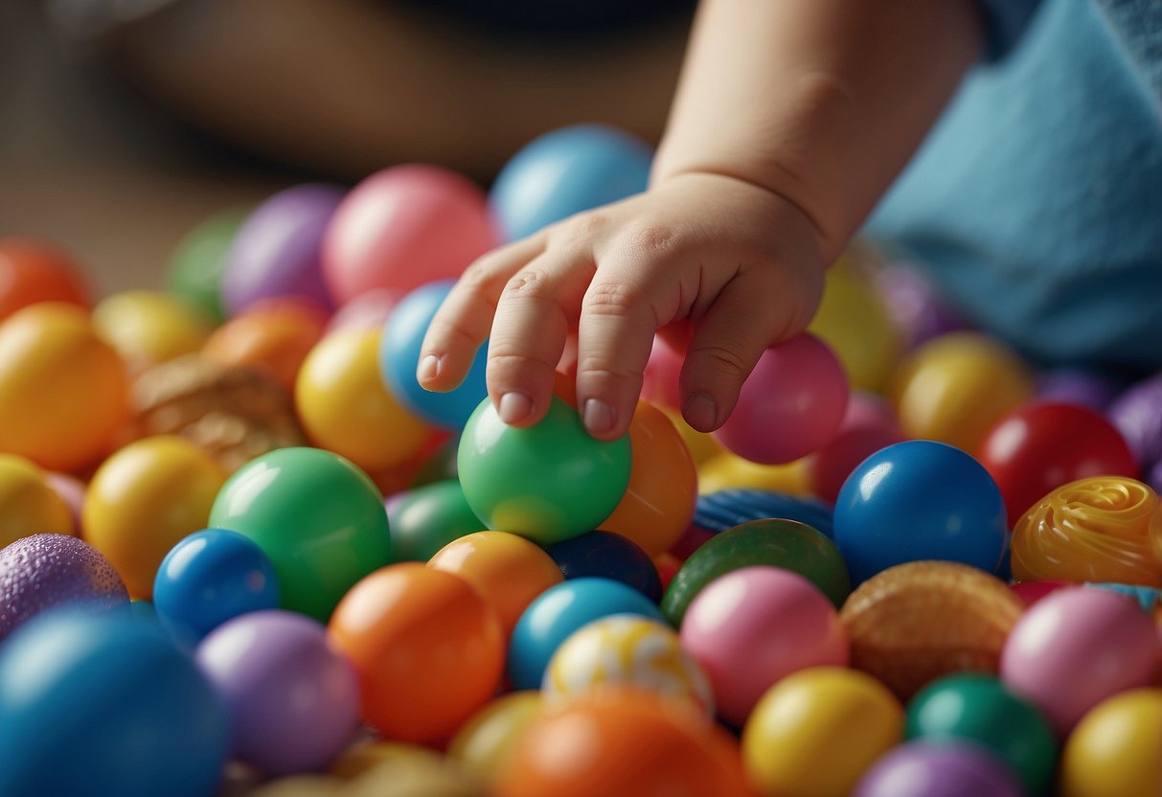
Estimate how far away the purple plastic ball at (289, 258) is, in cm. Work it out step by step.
Edges: (319, 185), (320, 308)
True size ≈ 3.2 cm
Apparent size = sqrt((320 - 319)^2 + (308 - 185)^2) = 123 px
Focal length ≈ 2310 px
Distance from the camera = focal length * true size / apparent size = 2310 * 3.2 / 123 = 60.1 cm
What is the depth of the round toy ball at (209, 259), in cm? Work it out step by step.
Edges: (234, 209), (208, 323)
True size ≈ 3.2 cm
Apparent size = sqrt((234 - 208)^2 + (323 - 209)^2) = 117 px
Distance from the camera = focal length * true size / apparent size = 2310 * 3.2 / 117 = 63.2 cm
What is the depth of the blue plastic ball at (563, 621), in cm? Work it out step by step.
Edges: (510, 682), (655, 604)
True size ≈ 2.9 cm
Apparent size = sqrt((655 - 510)^2 + (682 - 604)^2) = 165 px
Distance from the camera = focal length * true size / apparent size = 2310 * 2.9 / 165 = 40.6 cm
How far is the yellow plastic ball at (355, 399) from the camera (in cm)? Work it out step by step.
Edges: (324, 336), (394, 468)
True size ≈ 3.2 cm
Apparent size = sqrt((394 - 324)^2 + (468 - 336)^2) = 149 px
Distance from the camera = focal length * true size / apparent size = 2310 * 3.2 / 149 = 49.6 cm
